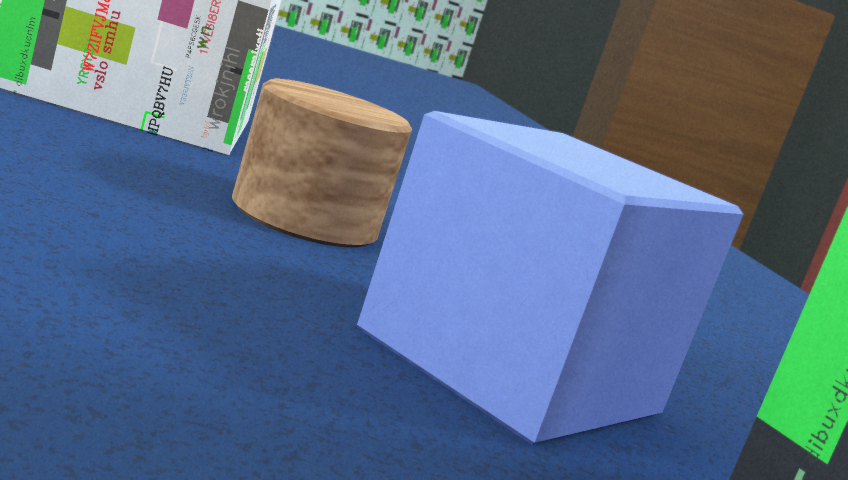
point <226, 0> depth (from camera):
32.2 cm
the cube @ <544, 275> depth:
18.9 cm
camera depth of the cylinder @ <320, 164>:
26.6 cm
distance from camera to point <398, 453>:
17.1 cm
